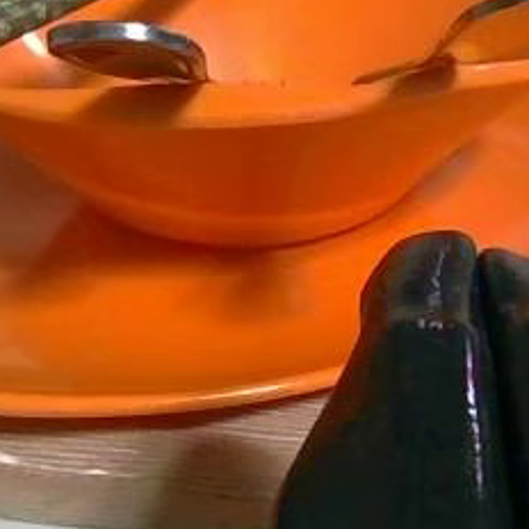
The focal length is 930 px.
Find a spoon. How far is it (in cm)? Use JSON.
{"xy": [126, 51], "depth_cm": 16.4}
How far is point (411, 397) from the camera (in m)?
0.067
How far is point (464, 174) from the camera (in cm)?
26.0
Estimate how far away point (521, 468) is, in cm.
6.5
